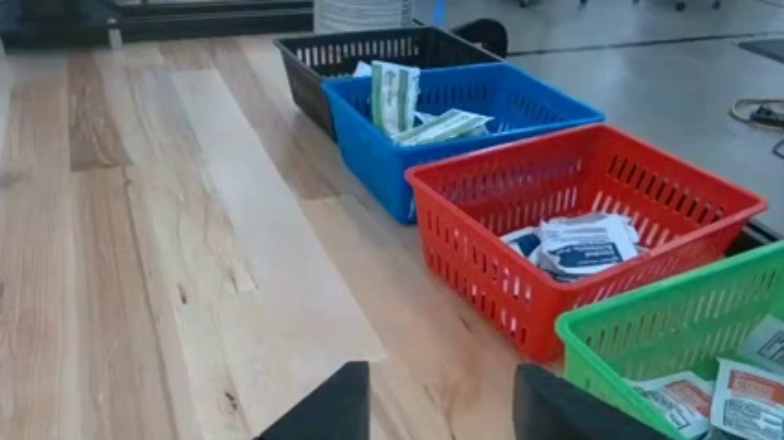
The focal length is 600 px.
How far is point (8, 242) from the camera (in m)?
0.32
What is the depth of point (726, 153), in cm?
255.2
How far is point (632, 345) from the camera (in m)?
0.25
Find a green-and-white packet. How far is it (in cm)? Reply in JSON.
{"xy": [395, 79], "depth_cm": 40.9}
